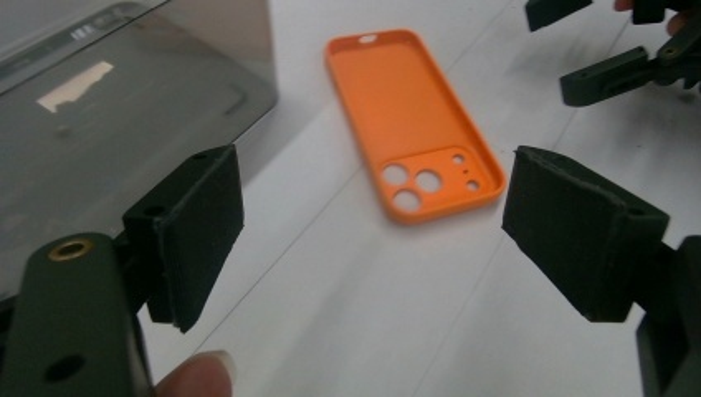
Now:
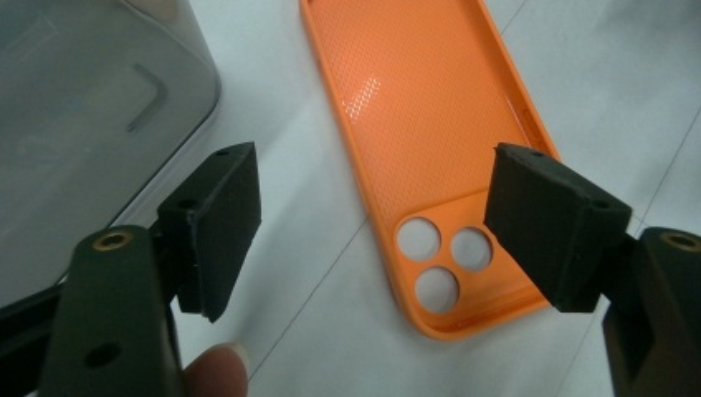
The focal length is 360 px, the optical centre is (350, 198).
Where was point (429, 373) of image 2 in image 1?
[403, 248]
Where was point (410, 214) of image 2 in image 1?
[390, 160]
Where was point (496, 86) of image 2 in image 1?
[442, 98]
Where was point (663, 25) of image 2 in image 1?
[546, 72]
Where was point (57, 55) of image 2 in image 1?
[189, 78]
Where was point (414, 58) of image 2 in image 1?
[392, 84]
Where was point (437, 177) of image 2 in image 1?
[406, 142]
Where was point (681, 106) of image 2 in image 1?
[561, 113]
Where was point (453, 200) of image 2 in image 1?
[417, 154]
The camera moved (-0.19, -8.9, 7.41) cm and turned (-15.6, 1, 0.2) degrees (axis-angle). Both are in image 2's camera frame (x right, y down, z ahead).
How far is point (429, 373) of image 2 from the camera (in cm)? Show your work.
Match in image 1: (403, 248)
Lens distortion: small
Corrected for the turn = (403, 248) rotated by (15.6, -1, -0.2) degrees = (397, 149)
Shift in y = 149 - 373 = -224 px
Pixels from centre = 149 - 198 = -49 px
Depth = (focal length * move down - pixels from centre * move ahead) / shift = (360 * (-8.9) - (-49) * 7.41) / (-224) = (-3204 - (-363.09)) / (-224) = -2840.91 / (-224) = 12.7 cm
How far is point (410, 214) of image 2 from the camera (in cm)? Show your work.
Match in image 1: (390, 160)
Lens distortion: small
Corrected for the turn = (390, 160) rotated by (15.6, -1, -0.2) degrees = (386, 55)
Shift in y = 55 - 214 = -159 px
Pixels from centre = 55 - 198 = -143 px
Depth = (focal length * move down - pixels from centre * move ahead) / shift = (360 * (-8.9) - (-143) * 7.41) / (-159) = (-3204 - (-1059.63)) / (-159) = -2144.37 / (-159) = 13.5 cm
